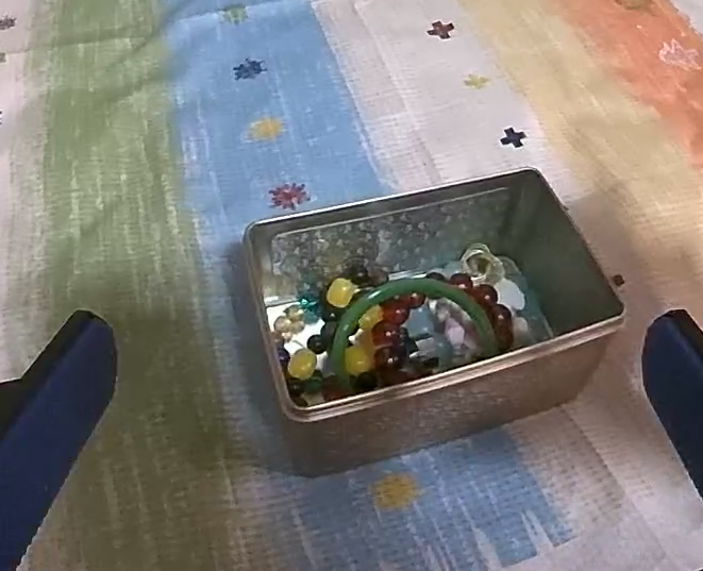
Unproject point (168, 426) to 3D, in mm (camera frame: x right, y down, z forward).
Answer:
(-82, 67, 287)

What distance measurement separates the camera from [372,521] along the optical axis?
26.6cm

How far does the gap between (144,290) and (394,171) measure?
0.16m

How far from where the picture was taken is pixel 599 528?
0.26 m

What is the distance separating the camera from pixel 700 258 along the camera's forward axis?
345 mm

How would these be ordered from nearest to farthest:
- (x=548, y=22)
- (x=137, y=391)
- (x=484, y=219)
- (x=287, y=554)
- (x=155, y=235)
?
(x=287, y=554)
(x=137, y=391)
(x=484, y=219)
(x=155, y=235)
(x=548, y=22)

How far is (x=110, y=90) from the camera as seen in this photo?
16.02 inches

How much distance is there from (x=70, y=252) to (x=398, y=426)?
0.20 meters

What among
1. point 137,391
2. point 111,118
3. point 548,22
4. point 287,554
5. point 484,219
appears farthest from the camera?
point 548,22

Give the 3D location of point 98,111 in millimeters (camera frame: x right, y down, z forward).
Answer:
(-167, -108, 395)

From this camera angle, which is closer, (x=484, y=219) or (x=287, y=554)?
(x=287, y=554)

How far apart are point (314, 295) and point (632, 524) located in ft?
0.61

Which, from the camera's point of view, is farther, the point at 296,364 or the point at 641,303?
the point at 641,303

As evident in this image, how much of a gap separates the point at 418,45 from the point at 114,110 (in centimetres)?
21.6

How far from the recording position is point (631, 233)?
1.156ft

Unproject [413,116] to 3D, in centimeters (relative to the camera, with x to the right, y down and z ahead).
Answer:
(3.9, -10.6, 40.2)

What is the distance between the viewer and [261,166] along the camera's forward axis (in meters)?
0.38

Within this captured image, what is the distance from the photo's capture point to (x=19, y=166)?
1.198 ft

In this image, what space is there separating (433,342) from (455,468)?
6.1 centimetres

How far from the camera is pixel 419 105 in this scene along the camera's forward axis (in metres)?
0.41

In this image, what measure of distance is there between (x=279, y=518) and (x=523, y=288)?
6.49 inches

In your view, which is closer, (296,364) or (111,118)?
(296,364)

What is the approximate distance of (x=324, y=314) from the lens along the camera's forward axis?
32.3 centimetres
